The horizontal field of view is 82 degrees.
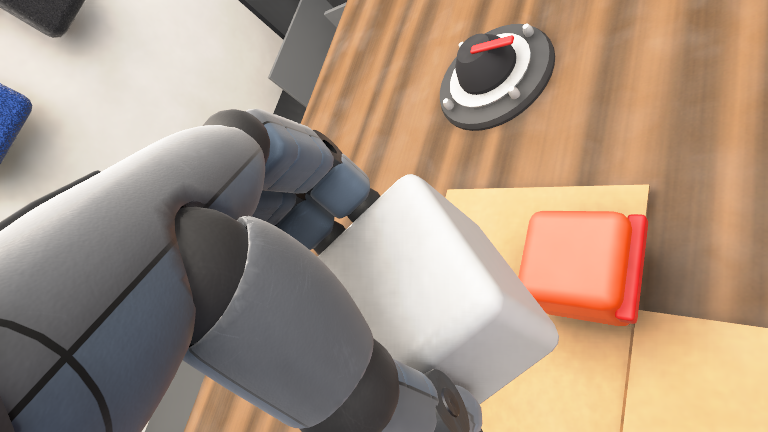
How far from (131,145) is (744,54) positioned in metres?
1.539

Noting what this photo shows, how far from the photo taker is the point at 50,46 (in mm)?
1250

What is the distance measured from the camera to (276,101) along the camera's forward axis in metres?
1.815

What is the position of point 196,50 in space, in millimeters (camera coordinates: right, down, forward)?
(-664, -586, 1563)

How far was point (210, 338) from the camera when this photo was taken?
6.8 cm

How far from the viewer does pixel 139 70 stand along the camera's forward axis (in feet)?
4.674

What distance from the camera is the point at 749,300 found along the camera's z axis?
0.229 metres

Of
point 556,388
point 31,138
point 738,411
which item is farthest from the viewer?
point 31,138

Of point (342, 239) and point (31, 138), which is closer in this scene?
point (342, 239)

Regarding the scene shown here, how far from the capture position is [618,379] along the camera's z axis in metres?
0.248

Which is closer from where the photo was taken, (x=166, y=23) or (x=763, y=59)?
(x=763, y=59)

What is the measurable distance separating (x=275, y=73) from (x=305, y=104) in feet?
0.540

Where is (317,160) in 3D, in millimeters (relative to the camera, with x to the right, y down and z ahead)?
(-21, -17, 137)

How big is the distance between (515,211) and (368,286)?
0.221m

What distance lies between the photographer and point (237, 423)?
0.430 metres

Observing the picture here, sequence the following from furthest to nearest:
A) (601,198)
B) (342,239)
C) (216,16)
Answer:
(216,16) → (601,198) → (342,239)

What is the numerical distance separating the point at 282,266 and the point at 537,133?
318 millimetres

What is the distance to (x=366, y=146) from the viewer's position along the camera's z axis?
479 millimetres

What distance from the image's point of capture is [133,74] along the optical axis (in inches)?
55.58

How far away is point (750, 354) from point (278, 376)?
24.6cm

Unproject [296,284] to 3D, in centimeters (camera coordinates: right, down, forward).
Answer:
(-1.5, 1.2, 7.4)

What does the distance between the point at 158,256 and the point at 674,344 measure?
0.865ft

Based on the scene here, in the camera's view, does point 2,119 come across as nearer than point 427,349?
No
